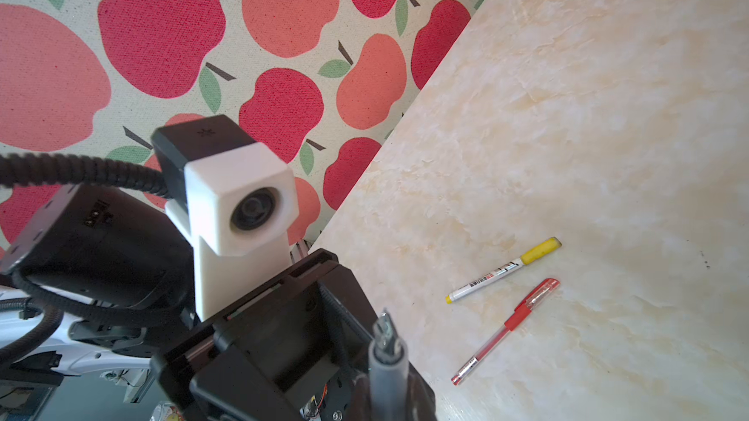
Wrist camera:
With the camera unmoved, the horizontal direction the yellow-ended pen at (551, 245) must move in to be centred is left.
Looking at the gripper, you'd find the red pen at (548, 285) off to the right in this shot.
